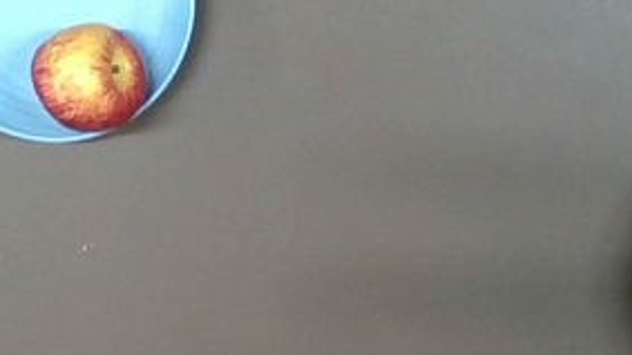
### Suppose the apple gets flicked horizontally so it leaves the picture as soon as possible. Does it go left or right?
Left

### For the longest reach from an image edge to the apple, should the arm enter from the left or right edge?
Right

